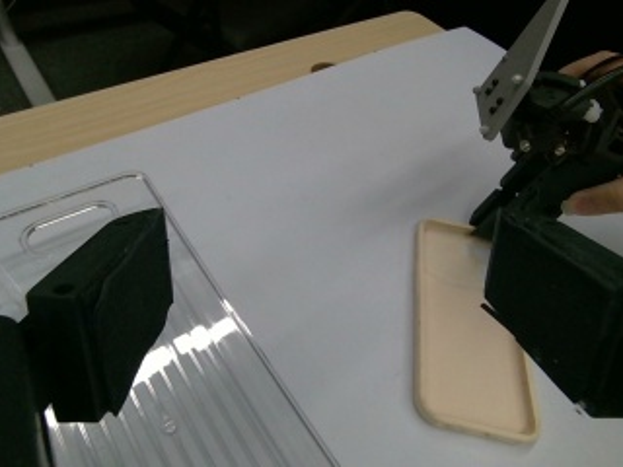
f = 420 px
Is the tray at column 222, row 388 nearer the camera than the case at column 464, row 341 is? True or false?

True.

